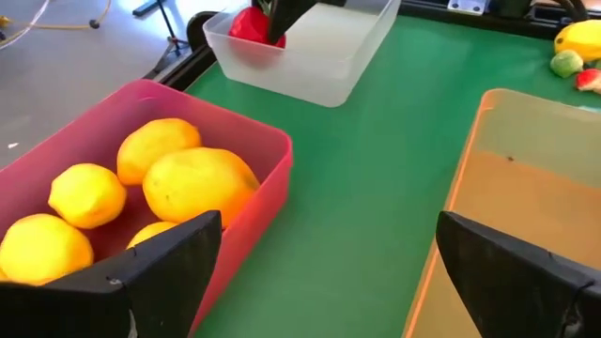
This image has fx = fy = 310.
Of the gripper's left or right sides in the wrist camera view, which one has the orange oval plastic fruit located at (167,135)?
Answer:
left
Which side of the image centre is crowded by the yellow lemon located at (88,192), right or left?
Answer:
left
